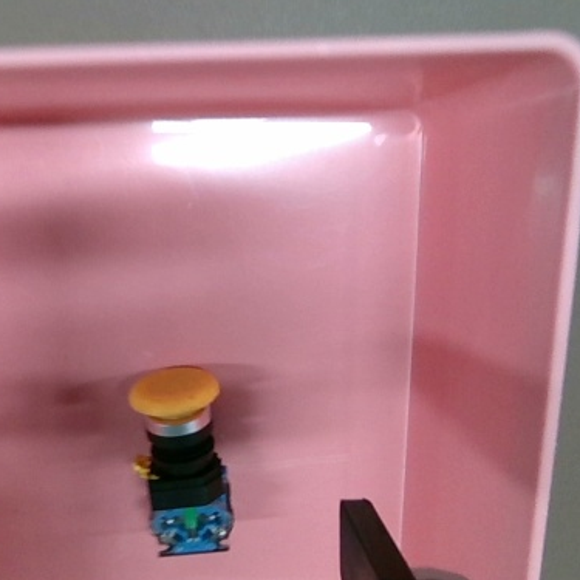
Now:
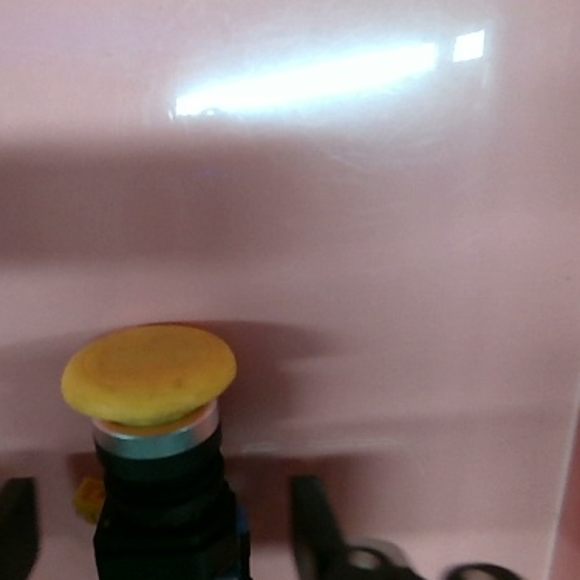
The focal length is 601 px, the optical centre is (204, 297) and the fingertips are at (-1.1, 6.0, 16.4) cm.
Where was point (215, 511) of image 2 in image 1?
[211, 464]
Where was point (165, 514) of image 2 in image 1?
[185, 466]
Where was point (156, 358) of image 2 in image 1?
[178, 384]
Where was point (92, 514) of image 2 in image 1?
[145, 471]
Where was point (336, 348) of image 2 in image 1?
[273, 376]
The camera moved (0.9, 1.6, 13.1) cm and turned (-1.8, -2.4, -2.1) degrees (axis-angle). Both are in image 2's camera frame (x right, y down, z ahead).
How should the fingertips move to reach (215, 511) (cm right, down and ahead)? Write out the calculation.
Match in image 1: (211, 464)
Lens distortion: small
With the camera's turn undone = (211, 464) rotated by (1.8, 2.4, 2.1) degrees = (230, 445)
Disparity in y = 445 − 511 = -66 px
Pixels from centre = 445 − 297 = 148 px
Depth = (focal length × move down − pixels from centre × move ahead) / disparity = (601 × 1.6 − 148 × 13.1) / (-66) = (961.6 − 1938.8) / (-66) = -977.2 / (-66) = 14.8 cm
Right of the camera = (x − centre x) × depth / focal length = (215 − 204) × 14.8 / 601 = 0.3 cm
Down from the camera = (y − centre y) × depth / focal length = (511 − 297) × 14.8 / 601 = 5.3 cm
From the fingertips = (right, down, depth) − fingertips = (0.3, 5.3, 14.8) − (-1.1, 6.0, 16.4) = (1.4, -0.7, -1.6) cm
Would the fingertips close on that exact spot? yes
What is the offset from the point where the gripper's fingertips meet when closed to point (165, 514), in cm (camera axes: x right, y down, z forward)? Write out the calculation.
Match in image 1: (185, 466)
Lens distortion: small
With the camera's turn undone = (185, 466) rotated by (1.8, 2.4, 2.1) degrees = (204, 445)
Disparity in y = 445 − 514 = -69 px
Pixels from centre = 445 − 297 = 148 px
Depth = (focal length × move down − pixels from centre × move ahead) / disparity = (601 × 1.6 − 148 × 13.1) / (-69) = (961.6 − 1938.8) / (-69) = -977.2 / (-69) = 14.2 cm
Right of the camera = (x − centre x) × depth / focal length = (165 − 204) × 14.2 / 601 = -0.9 cm
Down from the camera = (y − centre y) × depth / focal length = (514 − 297) × 14.2 / 601 = 5.1 cm
From the fingertips = (right, down, depth) − fingertips = (-0.9, 5.1, 14.2) − (-1.1, 6.0, 16.4) = (0.2, -0.9, -2.2) cm
Would the fingertips close on that exact spot? maybe
